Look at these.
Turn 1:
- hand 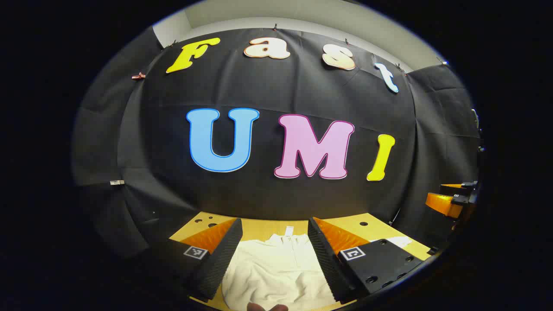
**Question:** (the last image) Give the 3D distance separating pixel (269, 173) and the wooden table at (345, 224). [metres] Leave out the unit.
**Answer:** 0.551

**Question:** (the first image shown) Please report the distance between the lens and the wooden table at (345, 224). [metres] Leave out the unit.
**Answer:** 0.631

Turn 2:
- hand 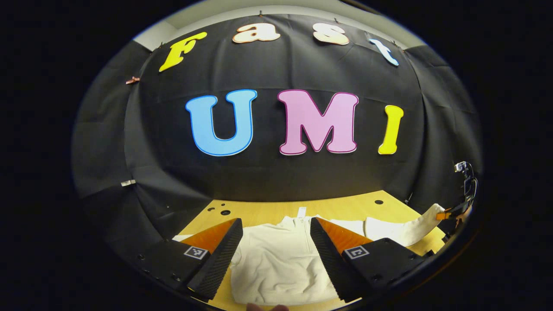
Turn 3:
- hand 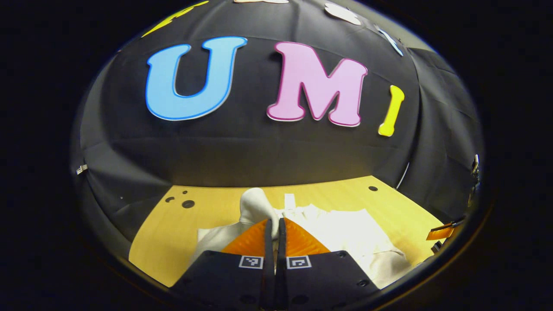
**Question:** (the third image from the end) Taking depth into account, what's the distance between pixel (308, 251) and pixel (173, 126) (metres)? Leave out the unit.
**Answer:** 0.878

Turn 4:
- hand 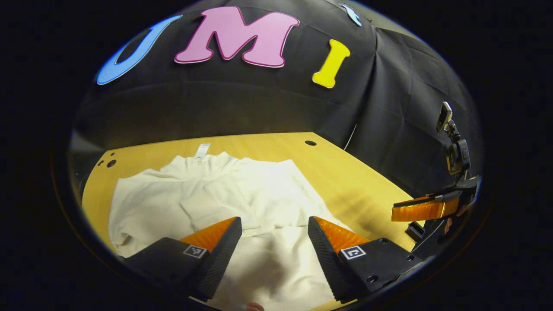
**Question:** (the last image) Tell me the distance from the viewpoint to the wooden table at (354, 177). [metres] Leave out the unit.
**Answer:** 0.385

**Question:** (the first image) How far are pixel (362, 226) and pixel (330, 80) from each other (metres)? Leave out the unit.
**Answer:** 0.886

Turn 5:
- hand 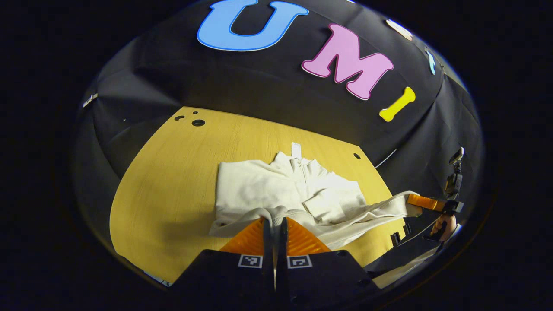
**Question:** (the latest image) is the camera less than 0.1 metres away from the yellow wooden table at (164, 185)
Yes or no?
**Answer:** No

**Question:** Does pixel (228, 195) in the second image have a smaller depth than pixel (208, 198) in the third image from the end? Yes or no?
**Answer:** No

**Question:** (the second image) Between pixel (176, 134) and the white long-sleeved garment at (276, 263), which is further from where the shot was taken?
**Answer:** pixel (176, 134)

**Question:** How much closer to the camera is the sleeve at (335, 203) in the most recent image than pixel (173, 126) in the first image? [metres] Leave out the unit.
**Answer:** 0.158

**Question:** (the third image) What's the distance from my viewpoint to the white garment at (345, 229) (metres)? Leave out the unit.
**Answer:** 0.323

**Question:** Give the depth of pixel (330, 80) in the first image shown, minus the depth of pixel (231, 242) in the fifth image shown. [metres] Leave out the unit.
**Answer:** 0.443

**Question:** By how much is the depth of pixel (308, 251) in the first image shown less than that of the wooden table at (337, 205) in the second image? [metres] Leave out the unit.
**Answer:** 0.214

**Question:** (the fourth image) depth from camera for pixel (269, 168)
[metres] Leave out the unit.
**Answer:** 0.354

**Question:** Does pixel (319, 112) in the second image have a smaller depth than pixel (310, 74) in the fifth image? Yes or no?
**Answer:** No

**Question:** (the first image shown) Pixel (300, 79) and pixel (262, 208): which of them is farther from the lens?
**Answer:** pixel (262, 208)

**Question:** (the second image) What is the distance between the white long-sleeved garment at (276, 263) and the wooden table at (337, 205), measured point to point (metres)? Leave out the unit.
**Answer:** 0.469

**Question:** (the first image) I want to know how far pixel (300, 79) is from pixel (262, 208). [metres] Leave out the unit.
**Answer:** 0.744

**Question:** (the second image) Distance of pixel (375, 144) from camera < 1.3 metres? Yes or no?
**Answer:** Yes

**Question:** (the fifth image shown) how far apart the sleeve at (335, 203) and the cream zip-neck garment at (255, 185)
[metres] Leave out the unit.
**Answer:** 0.249

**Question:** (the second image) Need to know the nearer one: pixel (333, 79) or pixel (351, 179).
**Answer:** pixel (333, 79)

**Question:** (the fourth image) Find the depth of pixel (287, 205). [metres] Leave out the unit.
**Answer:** 0.244

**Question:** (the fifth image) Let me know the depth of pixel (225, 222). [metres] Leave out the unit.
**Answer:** 0.242

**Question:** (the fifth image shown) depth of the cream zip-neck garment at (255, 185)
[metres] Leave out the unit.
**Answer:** 0.345

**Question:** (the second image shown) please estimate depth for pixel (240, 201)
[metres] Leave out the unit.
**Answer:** 0.746

